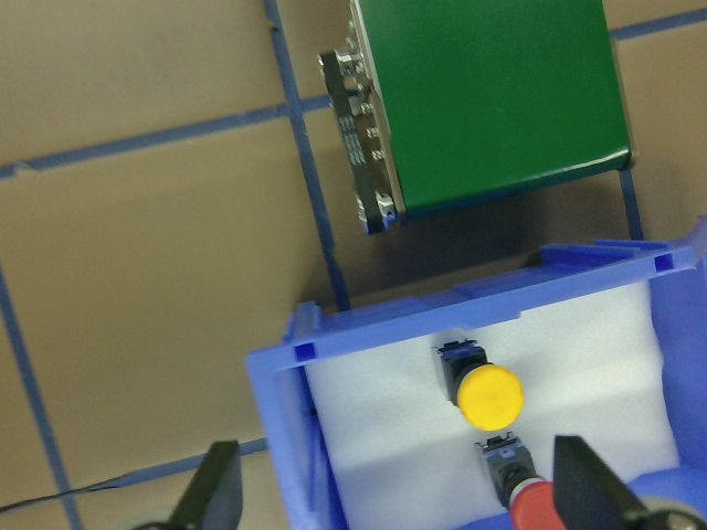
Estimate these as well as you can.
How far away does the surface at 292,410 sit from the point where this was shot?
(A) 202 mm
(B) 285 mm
(B) 285 mm
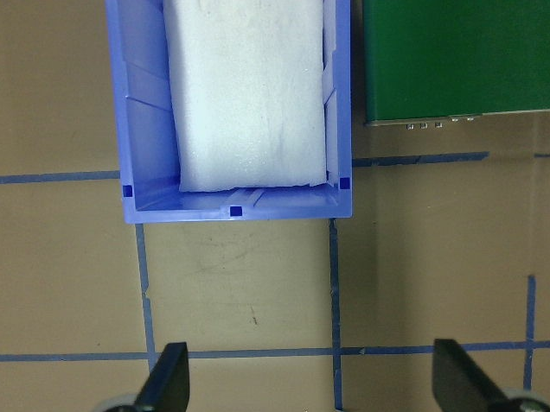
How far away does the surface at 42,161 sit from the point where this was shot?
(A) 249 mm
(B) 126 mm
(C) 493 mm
(C) 493 mm
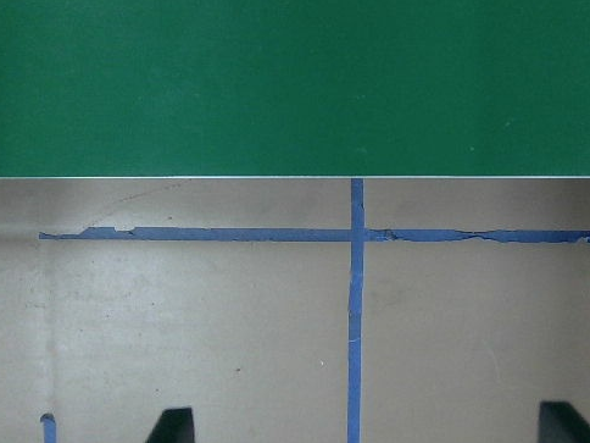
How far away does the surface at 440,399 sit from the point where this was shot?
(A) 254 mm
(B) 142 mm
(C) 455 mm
(C) 455 mm
